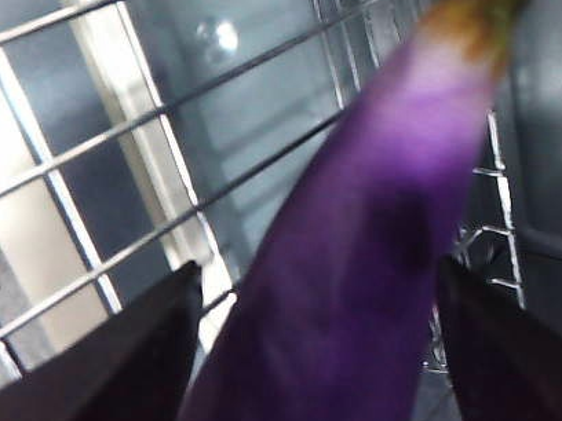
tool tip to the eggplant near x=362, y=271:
1.2 centimetres
